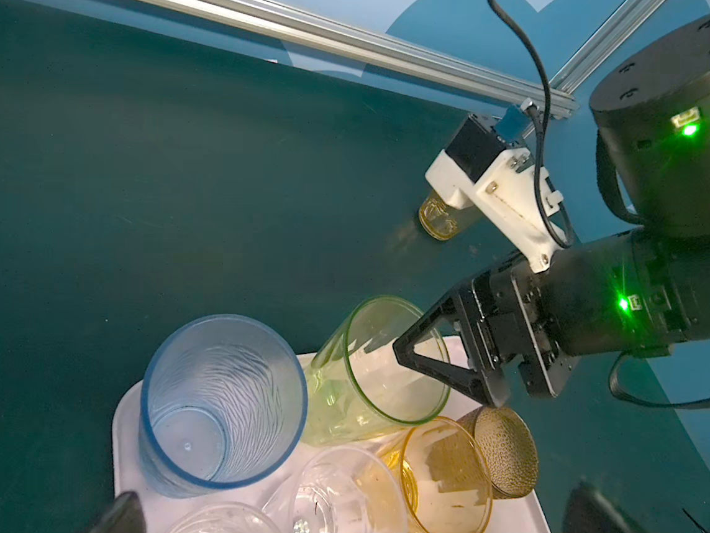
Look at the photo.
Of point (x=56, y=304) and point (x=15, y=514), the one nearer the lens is point (x=15, y=514).
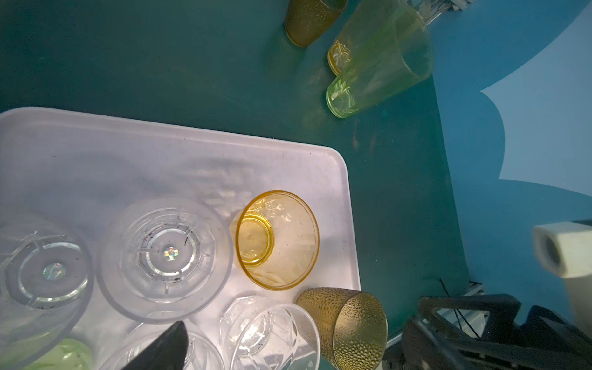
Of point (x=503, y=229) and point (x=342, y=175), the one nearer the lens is point (x=342, y=175).
